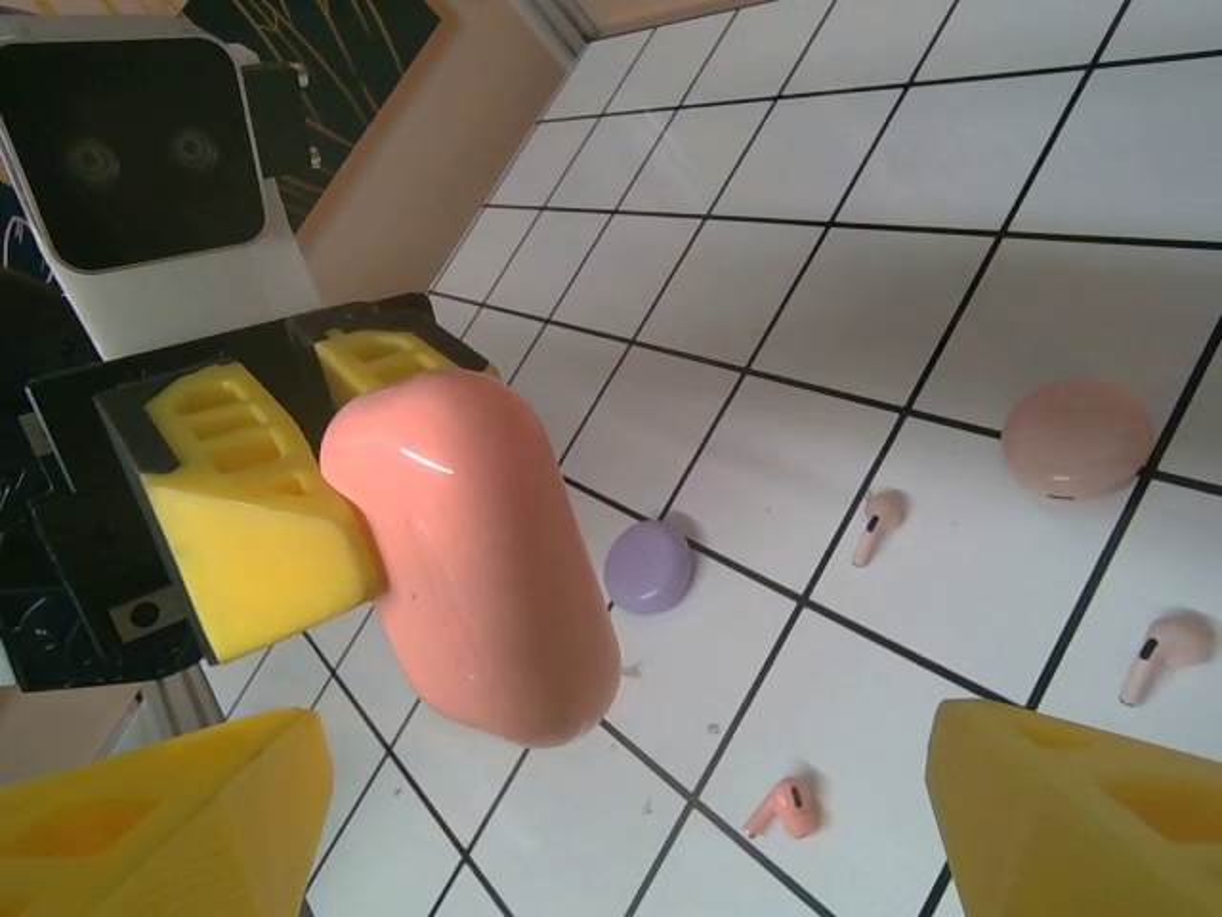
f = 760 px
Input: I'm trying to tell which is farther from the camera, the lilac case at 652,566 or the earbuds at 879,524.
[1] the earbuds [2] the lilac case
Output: 2
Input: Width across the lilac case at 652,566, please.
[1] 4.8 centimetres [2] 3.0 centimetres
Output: 1
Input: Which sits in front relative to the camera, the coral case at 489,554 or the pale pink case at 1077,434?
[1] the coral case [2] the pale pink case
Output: 1
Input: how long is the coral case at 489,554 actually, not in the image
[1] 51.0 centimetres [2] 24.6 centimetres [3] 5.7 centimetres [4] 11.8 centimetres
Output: 3
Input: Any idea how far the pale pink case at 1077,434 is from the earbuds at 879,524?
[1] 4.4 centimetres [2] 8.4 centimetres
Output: 2
